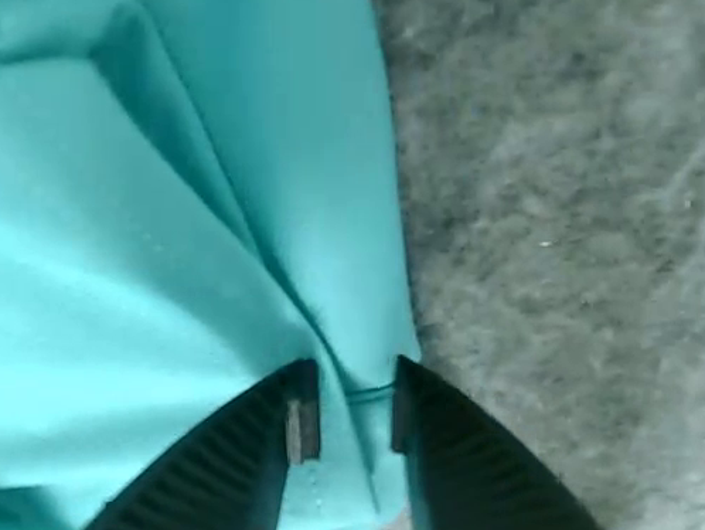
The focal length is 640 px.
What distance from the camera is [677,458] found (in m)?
0.19

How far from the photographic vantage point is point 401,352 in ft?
0.44

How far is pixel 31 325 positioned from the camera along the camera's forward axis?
120 mm

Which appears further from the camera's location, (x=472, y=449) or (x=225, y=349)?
(x=225, y=349)

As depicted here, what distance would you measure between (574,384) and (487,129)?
0.08 meters

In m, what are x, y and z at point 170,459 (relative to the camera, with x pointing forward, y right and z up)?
(0.098, -0.028, -0.030)

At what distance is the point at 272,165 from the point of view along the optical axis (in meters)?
0.11

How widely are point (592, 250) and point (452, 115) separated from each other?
47mm

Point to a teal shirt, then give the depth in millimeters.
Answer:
(116,218), 109 millimeters

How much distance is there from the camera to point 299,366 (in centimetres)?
12.7

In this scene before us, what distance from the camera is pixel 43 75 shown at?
0.10 m

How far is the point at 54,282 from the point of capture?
115 mm

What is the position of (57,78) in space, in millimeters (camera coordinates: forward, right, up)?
(96, -44, 28)

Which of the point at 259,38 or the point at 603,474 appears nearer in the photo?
the point at 259,38

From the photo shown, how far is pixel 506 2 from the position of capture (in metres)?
0.10

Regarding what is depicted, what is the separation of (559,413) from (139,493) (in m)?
0.12

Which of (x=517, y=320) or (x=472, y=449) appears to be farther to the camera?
(x=517, y=320)

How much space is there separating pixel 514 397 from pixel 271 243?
83mm
